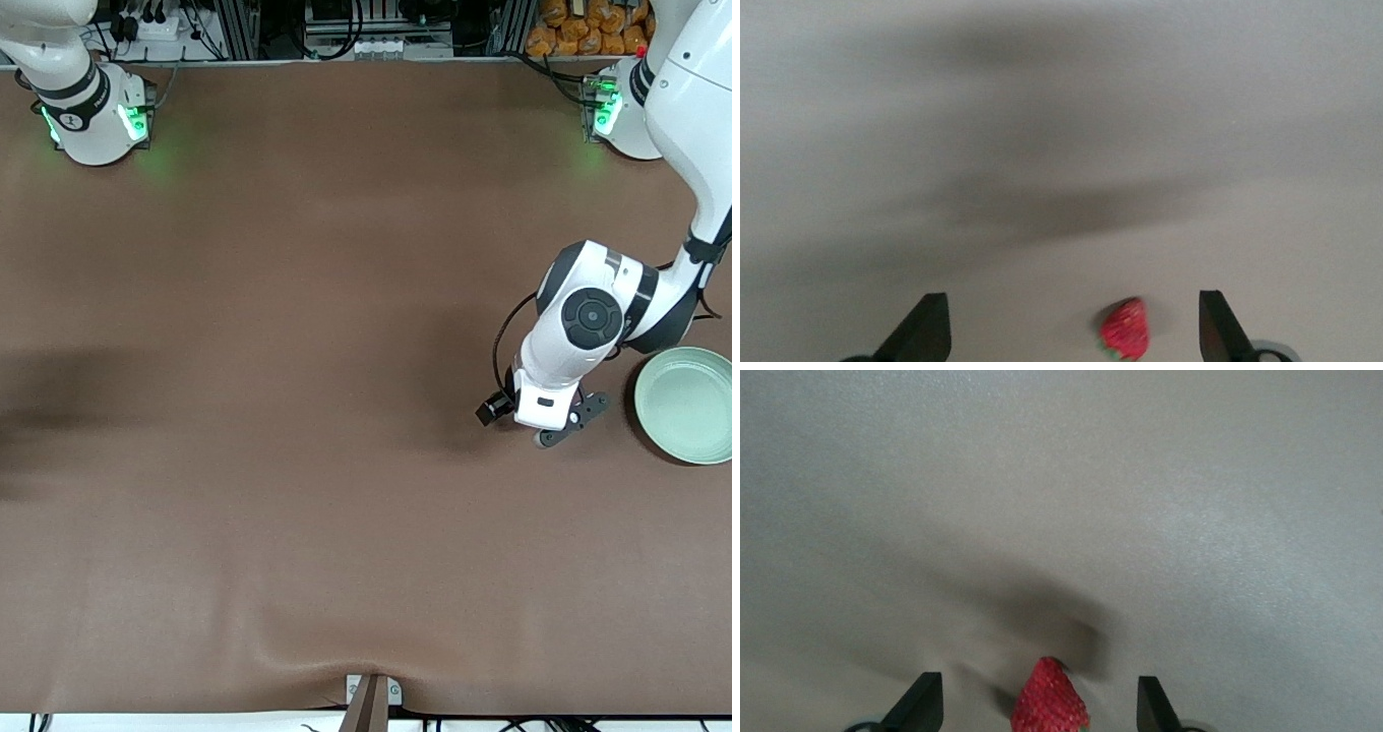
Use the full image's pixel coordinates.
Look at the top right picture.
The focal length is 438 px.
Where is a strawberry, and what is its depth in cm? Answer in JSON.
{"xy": [1125, 331], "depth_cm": 27.4}
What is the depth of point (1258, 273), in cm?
28.5
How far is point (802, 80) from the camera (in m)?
0.23
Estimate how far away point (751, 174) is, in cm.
24.7
